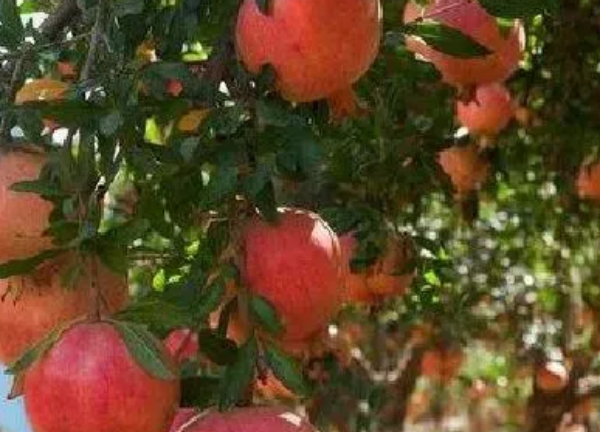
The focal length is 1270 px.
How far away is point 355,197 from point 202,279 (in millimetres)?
1768

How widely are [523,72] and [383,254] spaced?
1641mm

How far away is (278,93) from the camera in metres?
1.30

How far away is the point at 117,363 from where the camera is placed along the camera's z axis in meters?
1.08

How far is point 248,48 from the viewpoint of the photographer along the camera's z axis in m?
1.28

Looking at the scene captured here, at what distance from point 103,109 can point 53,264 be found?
15 cm

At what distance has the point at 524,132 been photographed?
4.76 meters

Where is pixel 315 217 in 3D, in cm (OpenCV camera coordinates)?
(2, 0, 129)

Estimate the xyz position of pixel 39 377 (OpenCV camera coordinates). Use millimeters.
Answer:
(-227, 141, 1102)

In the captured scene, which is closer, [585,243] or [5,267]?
[5,267]

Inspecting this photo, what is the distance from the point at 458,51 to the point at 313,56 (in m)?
0.37

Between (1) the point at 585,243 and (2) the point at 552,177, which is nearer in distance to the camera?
(2) the point at 552,177

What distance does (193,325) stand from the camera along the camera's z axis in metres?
1.12

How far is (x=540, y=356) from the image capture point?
8575 millimetres

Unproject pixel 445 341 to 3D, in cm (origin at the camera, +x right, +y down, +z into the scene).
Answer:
(98, 84, 855)

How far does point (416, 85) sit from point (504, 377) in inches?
362

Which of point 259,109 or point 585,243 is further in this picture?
point 585,243

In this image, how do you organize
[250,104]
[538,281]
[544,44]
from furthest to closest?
[538,281] > [544,44] > [250,104]

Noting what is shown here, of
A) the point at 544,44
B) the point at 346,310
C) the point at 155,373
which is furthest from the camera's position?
the point at 346,310

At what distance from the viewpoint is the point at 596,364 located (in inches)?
419

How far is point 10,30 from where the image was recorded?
1370mm

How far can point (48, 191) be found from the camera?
1.12 metres

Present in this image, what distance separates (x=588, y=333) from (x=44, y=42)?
362 inches
